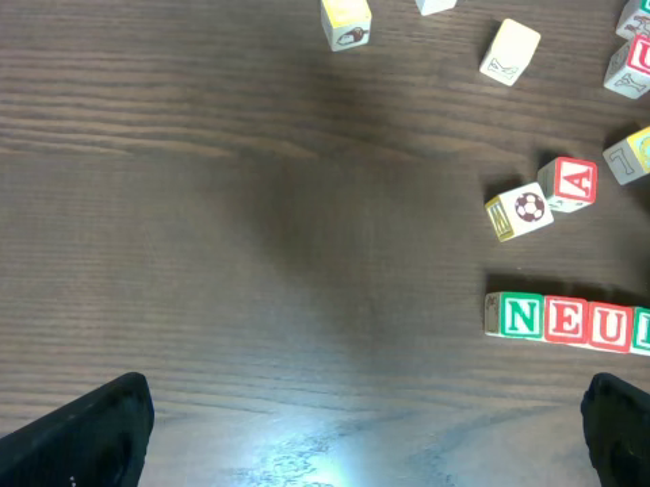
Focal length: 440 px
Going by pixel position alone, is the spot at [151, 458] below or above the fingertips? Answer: below
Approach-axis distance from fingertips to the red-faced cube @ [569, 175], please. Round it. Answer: around 23 centimetres
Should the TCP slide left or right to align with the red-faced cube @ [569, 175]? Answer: right
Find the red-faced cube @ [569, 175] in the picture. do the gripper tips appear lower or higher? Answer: lower
